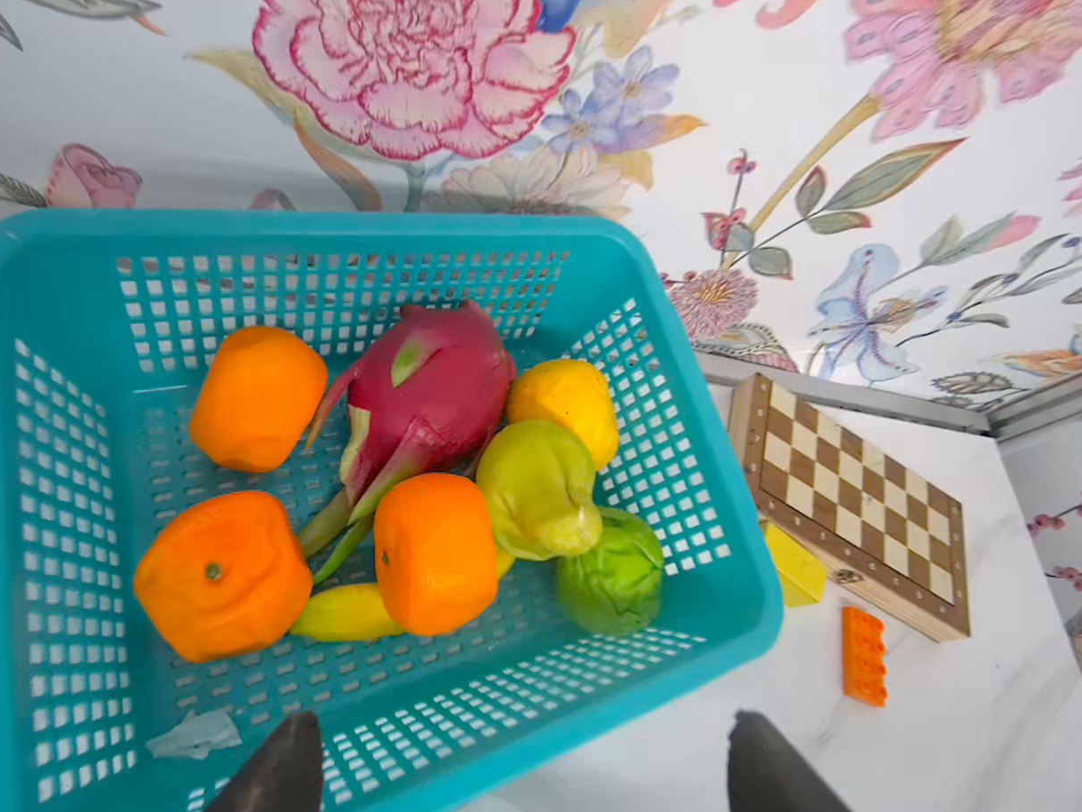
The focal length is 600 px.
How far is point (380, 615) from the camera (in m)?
0.316
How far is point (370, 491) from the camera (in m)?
0.314
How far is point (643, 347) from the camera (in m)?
0.394
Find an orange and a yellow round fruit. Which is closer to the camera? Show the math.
Orange: at (224, 575), depth ≈ 27.1 cm
Yellow round fruit: at (561, 394), depth ≈ 36.2 cm
Comparison: 27.1 < 36.2
Closer: orange
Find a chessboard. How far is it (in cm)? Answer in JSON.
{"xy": [863, 512], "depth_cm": 49.8}
